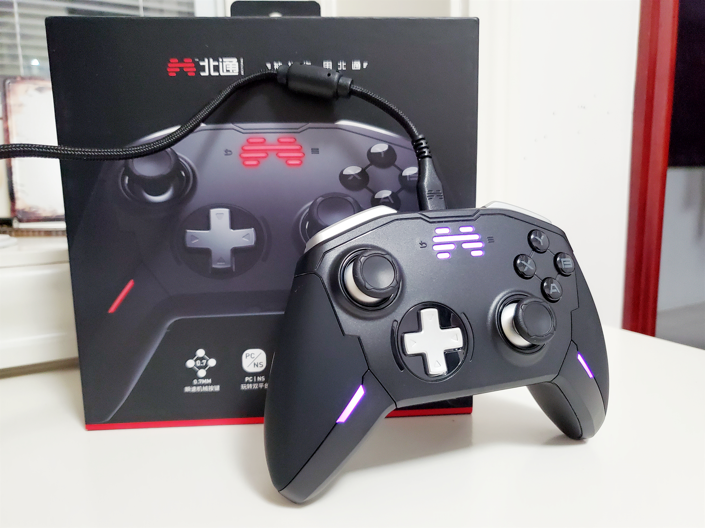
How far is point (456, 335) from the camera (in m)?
0.187
